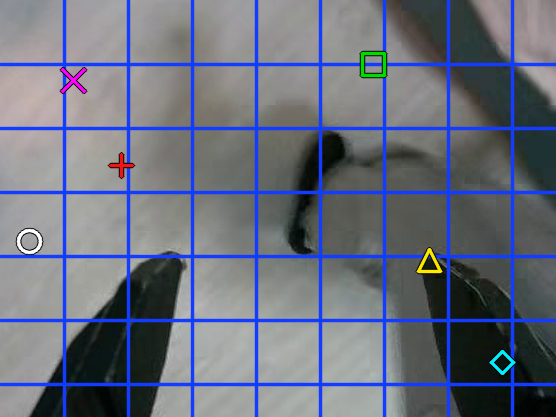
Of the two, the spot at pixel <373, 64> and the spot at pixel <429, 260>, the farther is the spot at pixel <373, 64>.
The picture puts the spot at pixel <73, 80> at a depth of 59.0 centimeters.
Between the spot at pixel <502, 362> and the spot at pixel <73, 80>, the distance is 65.6 centimeters.
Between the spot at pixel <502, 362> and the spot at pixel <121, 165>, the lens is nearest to the spot at pixel <502, 362>.
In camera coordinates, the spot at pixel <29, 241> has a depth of 62.1 centimeters.
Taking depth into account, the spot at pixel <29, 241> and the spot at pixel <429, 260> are 66.6 centimeters apart.
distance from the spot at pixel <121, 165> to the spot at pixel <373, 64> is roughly 40.5 centimeters
